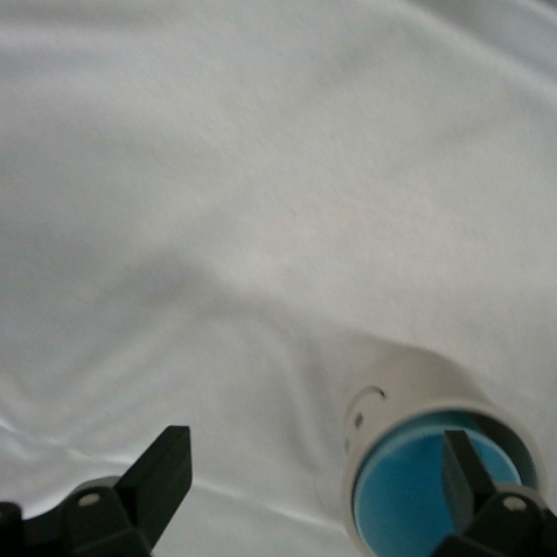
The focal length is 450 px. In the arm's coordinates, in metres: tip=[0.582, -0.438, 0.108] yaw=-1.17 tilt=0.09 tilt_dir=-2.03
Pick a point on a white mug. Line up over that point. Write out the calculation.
White mug: pixel (418, 381)
Going straight down, the gripper lands at: (317, 357)
Error right in the image ≈ 0.052 m
Error up in the image ≈ 0.000 m
Image right, in the arm's axes = (cos(yaw), sin(yaw)) = (cos(-1.17), sin(-1.17)) = (0.390, -0.921)
Image up, in the arm's axes = (-sin(yaw), cos(yaw)) = (0.921, 0.390)
Move = error right * image right + error up * image up = 0.052 * (0.390, -0.921) + 0.000 * (0.921, 0.390) = (0.020, -0.048) m
Target = tip + move = (0.582, -0.438) + (0.020, -0.048) = (0.602, -0.486) m
Distance to move = sqrt(0.020^2 + (-0.048)^2) = 0.052 m
Lined up before moving (within 0.02 m)? 0.052 >= 0.02, so no
